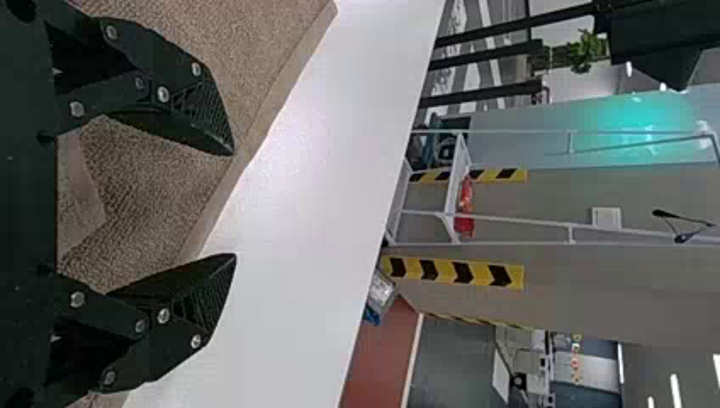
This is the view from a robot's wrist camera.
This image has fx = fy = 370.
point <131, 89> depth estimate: 13.1 cm
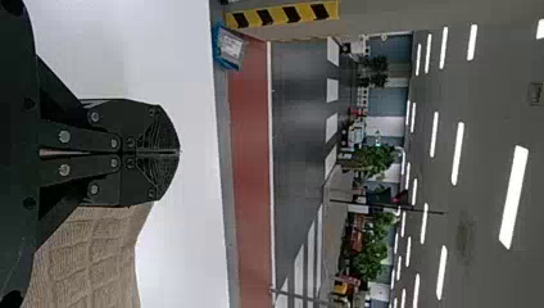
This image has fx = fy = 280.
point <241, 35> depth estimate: 231.8 cm
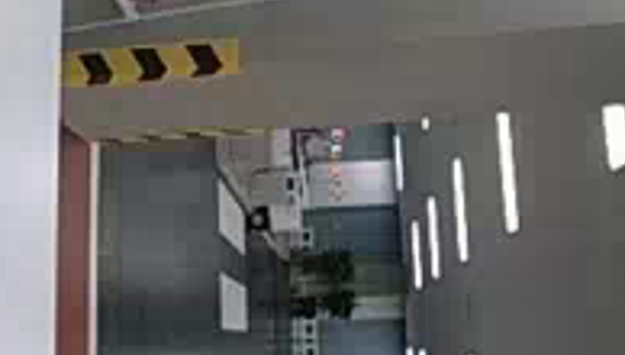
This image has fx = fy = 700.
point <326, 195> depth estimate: 1318.6 cm
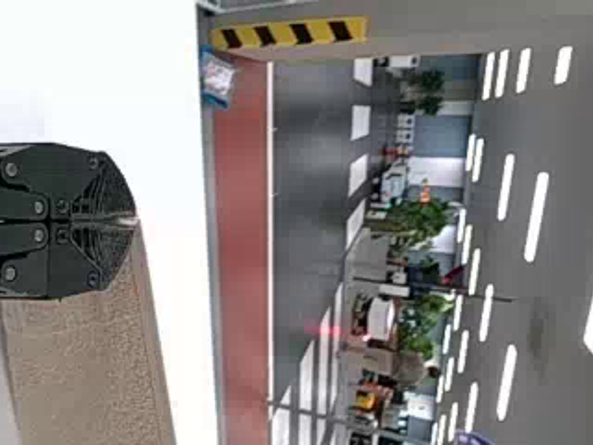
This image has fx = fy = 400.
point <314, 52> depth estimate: 232.1 cm
